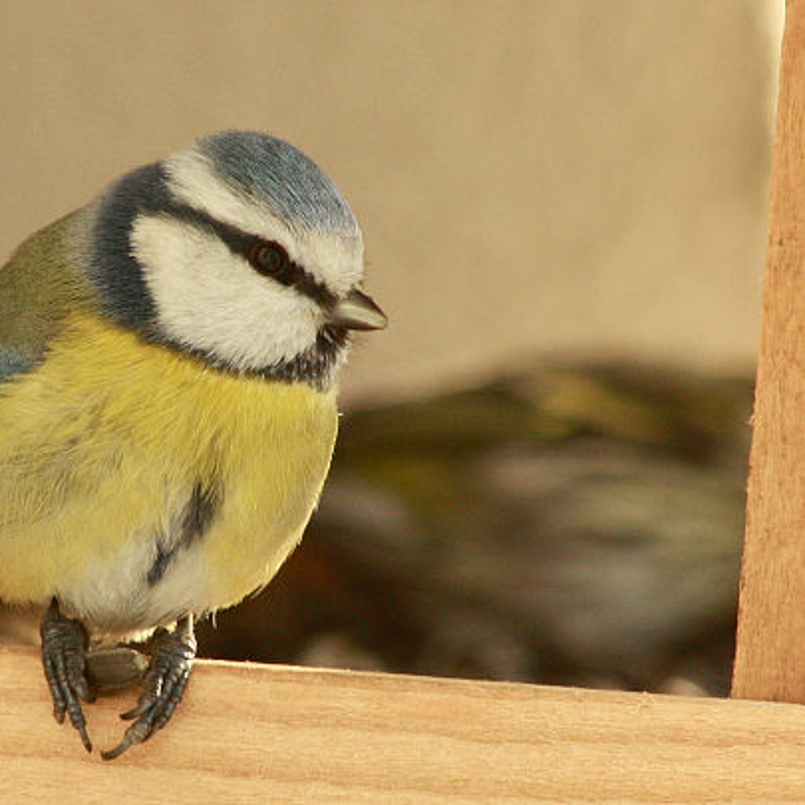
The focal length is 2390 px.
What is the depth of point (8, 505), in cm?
29.9
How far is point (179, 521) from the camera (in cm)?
29.6
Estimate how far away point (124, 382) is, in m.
0.295
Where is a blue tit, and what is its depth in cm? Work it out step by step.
Position in the image: (150, 406)
Edge pixels: (54, 710), (275, 138)
Size in the image = sqrt((275 - 54)^2 + (710 - 138)^2) = 613 px
Actual size: about 7.7 cm
Depth = focal length * actual size / size in the image = 2390 * 7.7 / 613 = 30.0 cm
